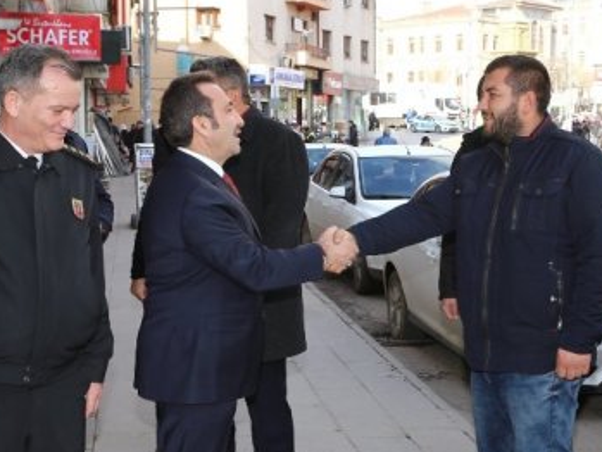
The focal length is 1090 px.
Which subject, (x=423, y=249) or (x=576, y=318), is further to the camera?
(x=423, y=249)

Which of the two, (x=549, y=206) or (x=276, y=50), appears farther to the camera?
(x=276, y=50)

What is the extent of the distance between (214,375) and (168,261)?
1.32 ft

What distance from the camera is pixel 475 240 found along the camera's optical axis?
3851 mm

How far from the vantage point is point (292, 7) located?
61116 mm

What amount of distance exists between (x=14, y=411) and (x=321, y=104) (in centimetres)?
6248

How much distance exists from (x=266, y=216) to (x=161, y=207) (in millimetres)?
1238

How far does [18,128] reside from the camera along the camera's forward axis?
332cm

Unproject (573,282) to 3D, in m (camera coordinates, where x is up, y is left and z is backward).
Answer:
(-0.19, -0.93, -3.67)

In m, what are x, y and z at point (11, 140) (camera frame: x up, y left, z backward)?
(0.25, 0.86, -3.34)

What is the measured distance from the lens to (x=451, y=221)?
4.18 m

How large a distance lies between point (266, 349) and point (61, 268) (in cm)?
150

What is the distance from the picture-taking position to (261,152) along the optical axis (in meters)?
4.82

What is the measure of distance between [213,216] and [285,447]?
1.66 metres

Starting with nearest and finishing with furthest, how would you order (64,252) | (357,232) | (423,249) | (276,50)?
1. (64,252)
2. (357,232)
3. (423,249)
4. (276,50)

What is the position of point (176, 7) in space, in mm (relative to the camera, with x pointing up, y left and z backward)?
(11408, 6444, -58093)

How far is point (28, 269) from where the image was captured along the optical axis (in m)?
3.28

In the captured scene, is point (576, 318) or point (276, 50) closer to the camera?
point (576, 318)

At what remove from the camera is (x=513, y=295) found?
3.71 meters

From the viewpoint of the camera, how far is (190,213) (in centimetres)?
353

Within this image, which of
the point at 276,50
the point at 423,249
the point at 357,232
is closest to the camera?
the point at 357,232

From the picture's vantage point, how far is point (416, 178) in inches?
482

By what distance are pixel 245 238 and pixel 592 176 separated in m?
1.19
